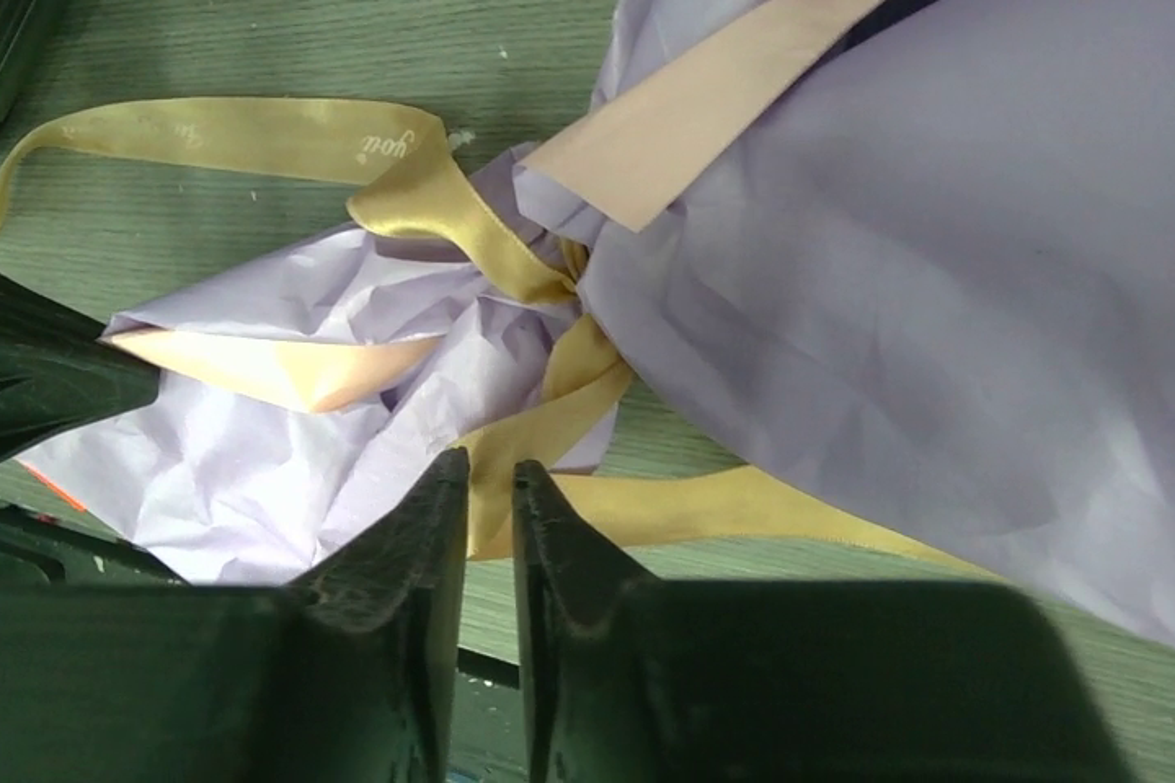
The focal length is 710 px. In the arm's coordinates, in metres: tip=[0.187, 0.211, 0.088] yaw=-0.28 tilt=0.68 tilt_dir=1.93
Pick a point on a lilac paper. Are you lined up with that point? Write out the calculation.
Lilac paper: pixel (893, 302)
Going straight down, the gripper lands at: (495, 466)
Error right in the image ≈ 0.069 m
Error up in the image ≈ 0.044 m
Image right, in the arm's axes = (cos(yaw), sin(yaw)) = (cos(-0.28), sin(-0.28)) = (0.961, -0.276)
Image up, in the arm's axes = (-sin(yaw), cos(yaw)) = (0.276, 0.961)
Move = error right × image right + error up × image up = 0.069 × (0.961, -0.276) + 0.044 × (0.276, 0.961) = (0.078, 0.023) m
New position = tip + move = (0.187, 0.211) + (0.078, 0.023) = (0.265, 0.234) m
Length of the move = √(0.078² + 0.023²) = 0.081 m
Lined up (within 0.02 m)? 0.081 ≥ 0.02, so no
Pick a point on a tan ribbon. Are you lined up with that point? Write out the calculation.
Tan ribbon: pixel (283, 137)
Going straight down, the gripper lands at: (495, 466)
Error right in the image ≈ -0.112 m
Error up in the image ≈ 0.067 m
Image right, in the arm's axes = (cos(yaw), sin(yaw)) = (cos(-0.28), sin(-0.28)) = (0.961, -0.276)
Image up, in the arm's axes = (-sin(yaw), cos(yaw)) = (0.276, 0.961)
Move = error right × image right + error up × image up = -0.112 × (0.961, -0.276) + 0.067 × (0.276, 0.961) = (-0.089, 0.095) m
New position = tip + move = (0.187, 0.211) + (-0.089, 0.095) = (0.098, 0.306) m
Length of the move = √((-0.089)² + 0.095²) = 0.130 m
Lined up (within 0.02 m)? 0.130 ≥ 0.02, so no
